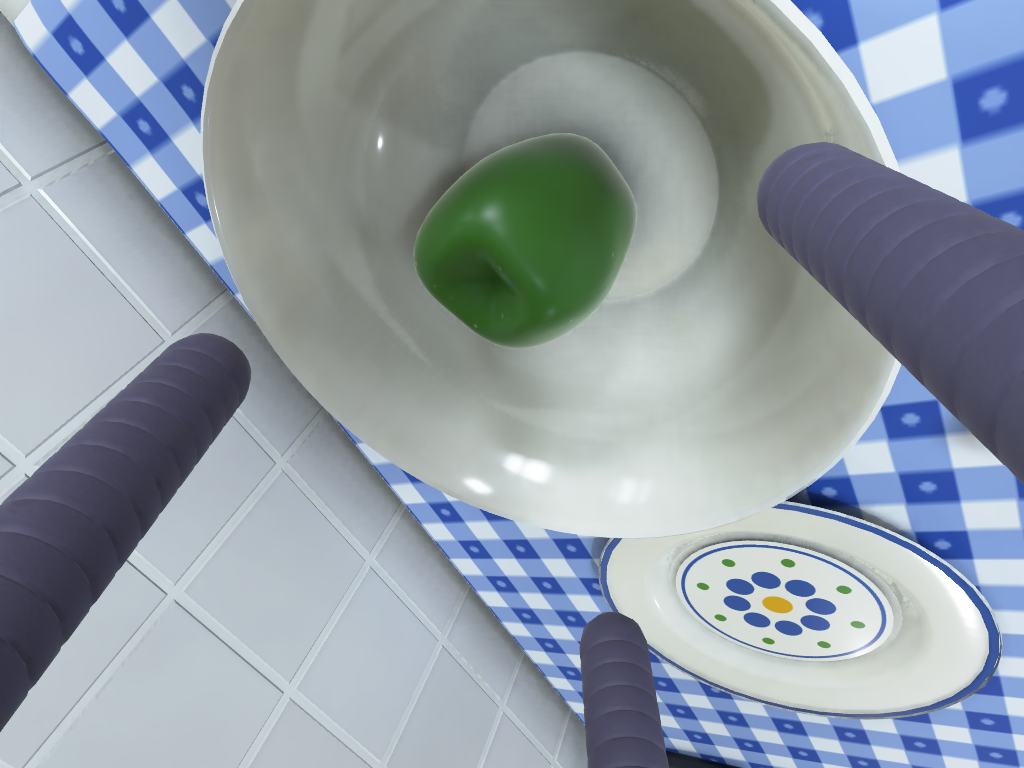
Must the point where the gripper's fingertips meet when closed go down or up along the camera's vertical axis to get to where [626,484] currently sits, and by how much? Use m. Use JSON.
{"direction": "down", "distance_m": 0.034}

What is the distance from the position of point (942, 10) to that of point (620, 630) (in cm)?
20.0

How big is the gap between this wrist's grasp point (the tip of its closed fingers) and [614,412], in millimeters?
158

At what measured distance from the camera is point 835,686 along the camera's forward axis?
416mm

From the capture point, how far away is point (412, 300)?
30.1 cm

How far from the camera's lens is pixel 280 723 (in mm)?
400

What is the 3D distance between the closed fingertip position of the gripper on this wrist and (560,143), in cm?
11.9

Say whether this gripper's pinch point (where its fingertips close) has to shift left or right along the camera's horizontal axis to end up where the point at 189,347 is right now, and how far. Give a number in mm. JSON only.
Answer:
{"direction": "left", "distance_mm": 65}

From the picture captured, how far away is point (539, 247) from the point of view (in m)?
0.199

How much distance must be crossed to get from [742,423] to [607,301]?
0.084m

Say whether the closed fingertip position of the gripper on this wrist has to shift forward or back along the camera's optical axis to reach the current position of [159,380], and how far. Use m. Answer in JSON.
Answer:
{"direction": "back", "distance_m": 0.030}

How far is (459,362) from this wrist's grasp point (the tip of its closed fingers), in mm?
171

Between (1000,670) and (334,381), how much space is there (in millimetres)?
400

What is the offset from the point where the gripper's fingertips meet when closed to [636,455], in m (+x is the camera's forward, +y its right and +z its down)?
(0.135, 0.047, 0.023)

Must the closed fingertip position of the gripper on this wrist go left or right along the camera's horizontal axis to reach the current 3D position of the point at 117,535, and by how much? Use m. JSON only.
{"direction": "left", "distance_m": 0.058}

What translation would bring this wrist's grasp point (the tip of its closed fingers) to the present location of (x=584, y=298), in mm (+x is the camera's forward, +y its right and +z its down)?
(69, 18, -34)

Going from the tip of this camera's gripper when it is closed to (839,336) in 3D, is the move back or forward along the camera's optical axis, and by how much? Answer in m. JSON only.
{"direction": "forward", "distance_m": 0.060}

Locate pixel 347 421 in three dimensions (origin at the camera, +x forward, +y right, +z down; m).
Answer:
(0.278, -0.070, 0.016)

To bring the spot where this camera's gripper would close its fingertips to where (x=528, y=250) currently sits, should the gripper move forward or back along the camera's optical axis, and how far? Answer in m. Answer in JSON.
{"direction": "forward", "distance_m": 0.057}

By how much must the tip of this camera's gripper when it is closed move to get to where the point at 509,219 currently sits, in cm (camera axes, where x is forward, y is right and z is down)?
(5.7, -0.6, -5.7)
